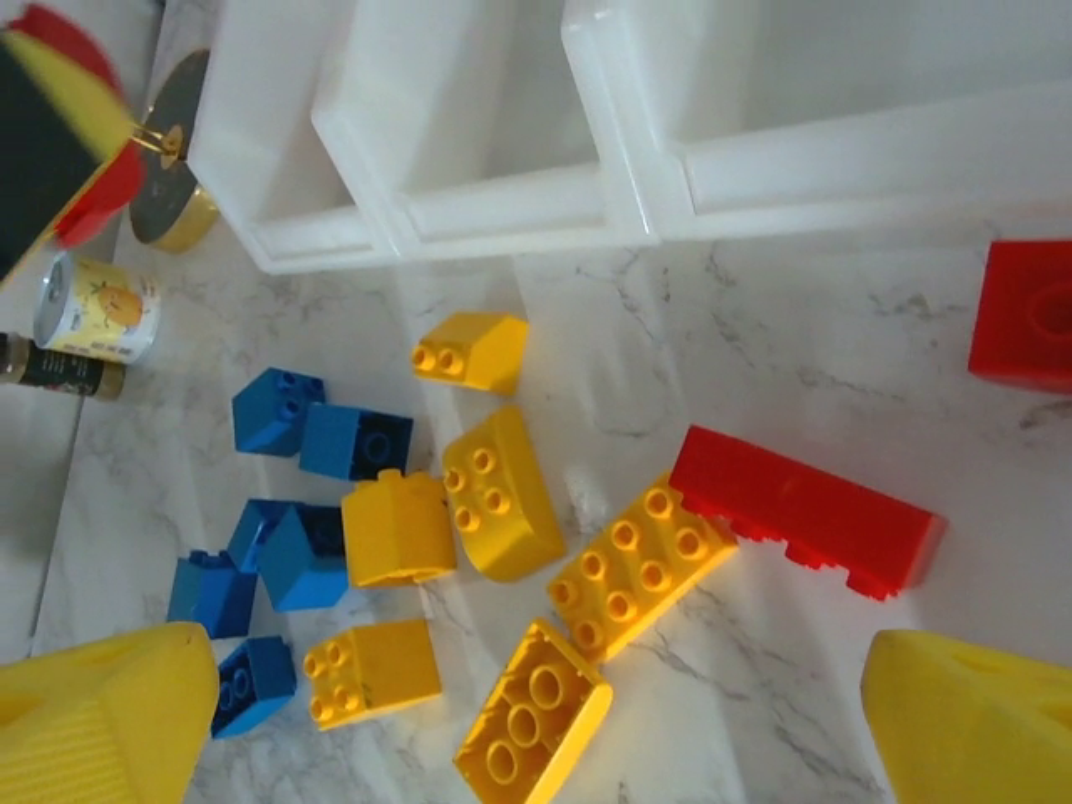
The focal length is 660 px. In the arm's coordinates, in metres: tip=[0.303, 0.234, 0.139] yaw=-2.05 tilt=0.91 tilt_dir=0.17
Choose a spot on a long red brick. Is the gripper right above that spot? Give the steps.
Long red brick: at (806, 511)
Spot straight below the gripper: (811, 619)
Gap right in the picture ≈ 0.011 m
Gap up in the picture ≈ 0.027 m
Picture right, in the arm's axes = (cos(yaw), sin(yaw)) = (cos(-2.05), sin(-2.05)) = (-0.461, -0.887)
Picture up, in the arm's axes = (-sin(yaw), cos(yaw)) = (0.887, -0.461)
Move = gap right × picture right + gap up × picture up = 0.011 × (-0.461, -0.887) + 0.027 × (0.887, -0.461) = (0.019, -0.022) m
Target = tip + move = (0.303, 0.234) + (0.019, -0.022) = (0.322, 0.212) m
Distance to move = √(0.019² + (-0.022)²) = 0.029 m
Lined up (within 0.02 m)? 0.029 ≥ 0.02, so no
